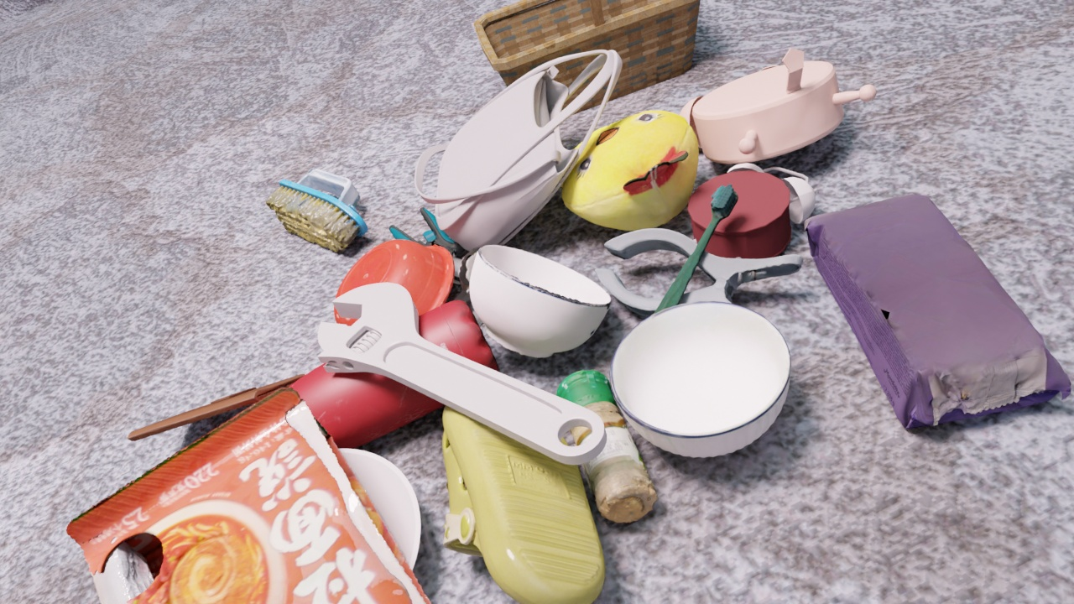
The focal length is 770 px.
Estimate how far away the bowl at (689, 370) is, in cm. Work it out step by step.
Endpoints: (611, 379), (789, 379)
Actual span ≈ 12.2 cm
Apparent span = 789 - 611 = 178 px
Depth = focal length × actual span / apparent span = 770 × 12.2 / 178 = 52.8 cm
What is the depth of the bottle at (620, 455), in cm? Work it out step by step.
Endpoints: (572, 372), (636, 521)
Actual span ≈ 11.2 cm
Apparent span = √((636 - 572)² + (521 - 372)²) = 162 px
Depth = focal length × actual span / apparent span = 770 × 11.2 / 162 = 53.2 cm
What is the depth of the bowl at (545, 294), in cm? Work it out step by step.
Endpoints: (462, 267), (601, 323)
Actual span ≈ 12.0 cm
Apparent span = √((601 - 462)² + (323 - 267)²) = 150 px
Depth = focal length × actual span / apparent span = 770 × 12.0 / 150 = 61.6 cm
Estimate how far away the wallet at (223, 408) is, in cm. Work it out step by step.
Endpoints: (127, 436), (298, 379)
Actual span ≈ 15.1 cm
Apparent span = √((298 - 127)² + (436 - 379)²) = 180 px
Depth = focal length × actual span / apparent span = 770 × 15.1 / 180 = 64.6 cm
